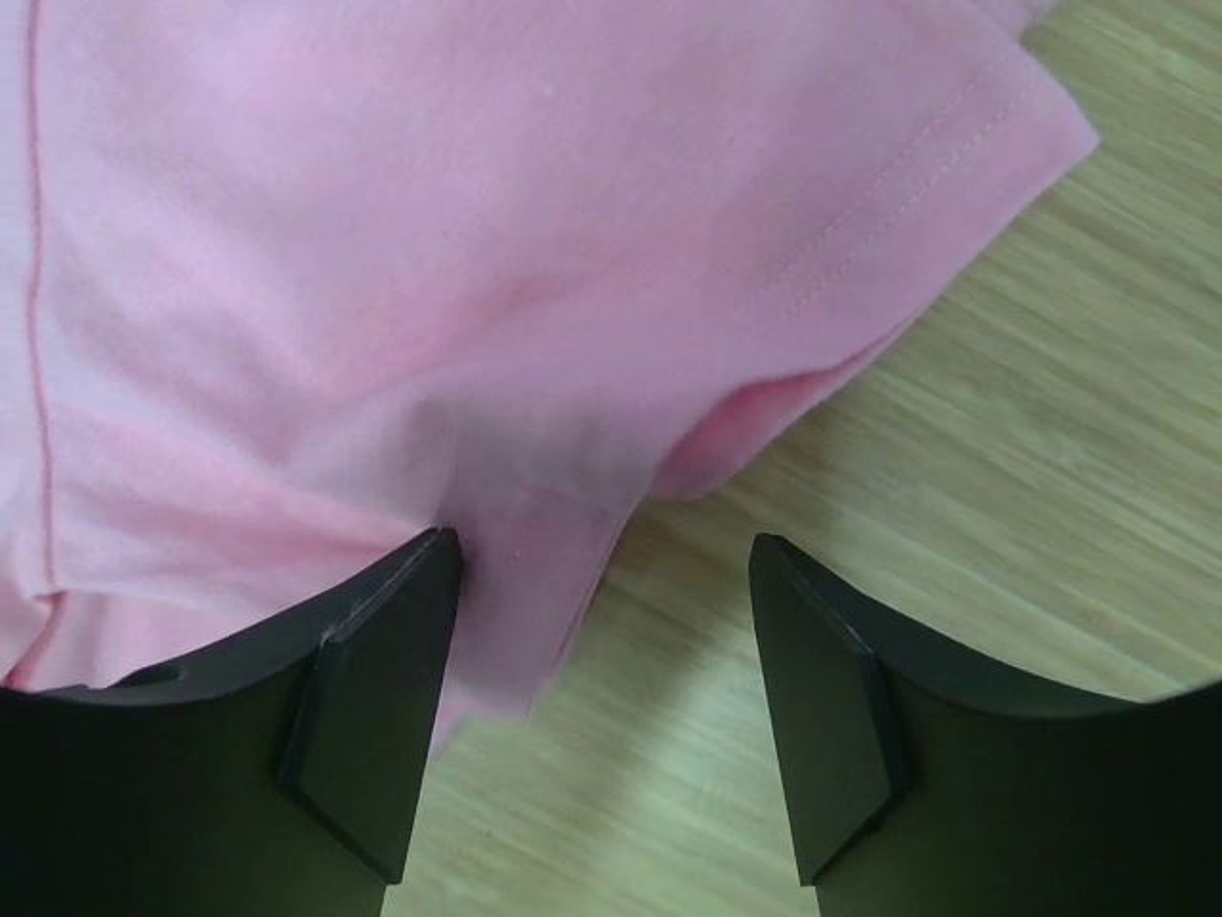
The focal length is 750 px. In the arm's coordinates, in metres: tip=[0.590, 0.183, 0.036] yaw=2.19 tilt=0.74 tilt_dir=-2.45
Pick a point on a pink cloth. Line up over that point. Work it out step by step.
Pink cloth: at (367, 272)
Where the gripper would land: (601, 542)
Offset right in the image ≈ -0.047 m
Offset up in the image ≈ 0.054 m
Image right, in the arm's axes = (cos(yaw), sin(yaw)) = (cos(2.19), sin(2.19)) = (-0.580, 0.814)
Image up, in the arm's axes = (-sin(yaw), cos(yaw)) = (-0.814, -0.580)
Move = offset right × image right + offset up × image up = -0.047 × (-0.580, 0.814) + 0.054 × (-0.814, -0.580) = (-0.017, -0.070) m
Target = tip + move = (0.590, 0.183) + (-0.017, -0.070) = (0.573, 0.113) m
Length of the move = √((-0.017)² + (-0.070)²) = 0.072 m
Lined up before moving (within 0.02 m)? 0.072 ≥ 0.02, so no
